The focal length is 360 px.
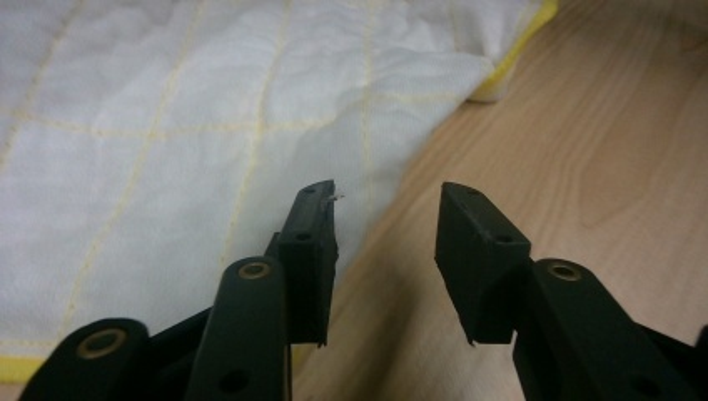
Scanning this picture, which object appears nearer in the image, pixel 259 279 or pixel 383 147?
pixel 259 279

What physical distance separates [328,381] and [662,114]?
0.18 m

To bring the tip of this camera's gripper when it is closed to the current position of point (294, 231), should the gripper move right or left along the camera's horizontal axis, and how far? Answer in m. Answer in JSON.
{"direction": "left", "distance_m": 0.022}

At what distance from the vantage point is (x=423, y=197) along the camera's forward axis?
5.34 inches

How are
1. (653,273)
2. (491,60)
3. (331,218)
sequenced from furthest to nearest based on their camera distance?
1. (491,60)
2. (653,273)
3. (331,218)

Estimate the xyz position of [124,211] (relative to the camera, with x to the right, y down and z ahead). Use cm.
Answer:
(-8.4, 0.4, 13.1)

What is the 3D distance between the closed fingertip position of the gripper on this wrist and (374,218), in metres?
0.02

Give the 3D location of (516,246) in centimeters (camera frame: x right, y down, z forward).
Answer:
(3.1, 0.9, 6.9)

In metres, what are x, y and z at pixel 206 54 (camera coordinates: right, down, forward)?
(-0.072, -0.071, 0.174)

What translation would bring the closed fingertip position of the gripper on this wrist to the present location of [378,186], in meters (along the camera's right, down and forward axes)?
(-0.001, -0.013, 0.014)

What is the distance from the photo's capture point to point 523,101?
161 millimetres

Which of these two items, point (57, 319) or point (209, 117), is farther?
point (209, 117)

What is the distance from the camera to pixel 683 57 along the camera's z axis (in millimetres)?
177

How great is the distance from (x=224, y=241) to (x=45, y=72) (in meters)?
0.13

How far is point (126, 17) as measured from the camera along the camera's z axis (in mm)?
188

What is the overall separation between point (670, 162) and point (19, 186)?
0.835ft

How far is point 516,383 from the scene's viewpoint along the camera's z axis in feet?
0.34

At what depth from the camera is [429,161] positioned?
14.4cm

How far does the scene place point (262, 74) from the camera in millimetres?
167

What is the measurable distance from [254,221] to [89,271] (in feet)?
0.18

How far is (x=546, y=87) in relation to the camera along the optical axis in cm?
16.5

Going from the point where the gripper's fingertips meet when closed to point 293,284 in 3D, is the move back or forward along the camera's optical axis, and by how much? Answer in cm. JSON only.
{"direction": "back", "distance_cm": 3.9}

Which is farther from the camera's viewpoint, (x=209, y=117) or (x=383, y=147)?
(x=209, y=117)

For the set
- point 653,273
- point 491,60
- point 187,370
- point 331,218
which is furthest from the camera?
point 491,60

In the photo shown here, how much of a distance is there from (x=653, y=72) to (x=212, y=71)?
20.8 centimetres

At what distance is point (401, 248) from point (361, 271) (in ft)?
0.05

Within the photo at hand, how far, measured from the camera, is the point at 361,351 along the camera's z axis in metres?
0.11
